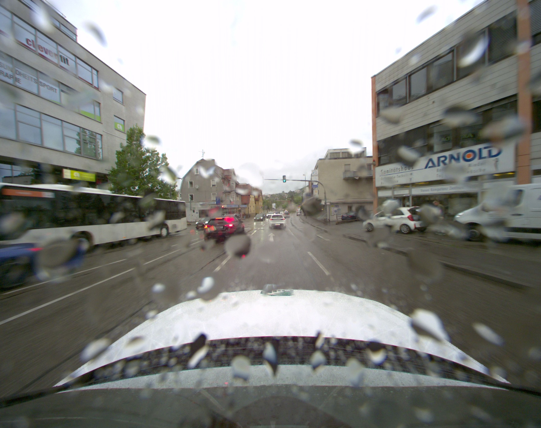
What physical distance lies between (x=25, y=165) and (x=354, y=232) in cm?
2798

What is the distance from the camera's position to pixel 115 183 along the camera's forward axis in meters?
21.8

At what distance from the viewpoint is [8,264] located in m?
4.59

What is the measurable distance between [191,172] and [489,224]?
151ft

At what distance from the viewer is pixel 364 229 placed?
1468cm

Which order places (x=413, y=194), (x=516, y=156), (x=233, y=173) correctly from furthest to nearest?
(x=233, y=173)
(x=413, y=194)
(x=516, y=156)

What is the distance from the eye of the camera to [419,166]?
12796mm

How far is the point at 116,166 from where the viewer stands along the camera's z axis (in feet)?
71.9

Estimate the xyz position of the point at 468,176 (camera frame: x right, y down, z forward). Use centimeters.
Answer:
(1037, -193, 1082)

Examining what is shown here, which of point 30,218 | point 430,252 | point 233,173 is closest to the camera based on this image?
point 430,252

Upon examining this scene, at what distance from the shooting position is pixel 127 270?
5844mm

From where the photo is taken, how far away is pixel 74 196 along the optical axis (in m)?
8.73

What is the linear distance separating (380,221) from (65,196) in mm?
15994

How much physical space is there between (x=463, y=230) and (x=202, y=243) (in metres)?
12.1

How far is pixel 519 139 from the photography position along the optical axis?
913 cm

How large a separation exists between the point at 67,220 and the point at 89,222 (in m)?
1.17

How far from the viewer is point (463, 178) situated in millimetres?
12057

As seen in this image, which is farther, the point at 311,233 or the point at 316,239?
the point at 311,233

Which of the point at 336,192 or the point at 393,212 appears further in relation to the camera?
the point at 336,192

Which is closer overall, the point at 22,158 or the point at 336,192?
the point at 22,158

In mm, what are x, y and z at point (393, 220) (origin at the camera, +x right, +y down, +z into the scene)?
(7011, 467, 11897)

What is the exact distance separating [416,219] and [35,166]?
30637 millimetres

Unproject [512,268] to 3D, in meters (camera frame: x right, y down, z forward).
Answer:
(5.65, 1.30, 4.79)
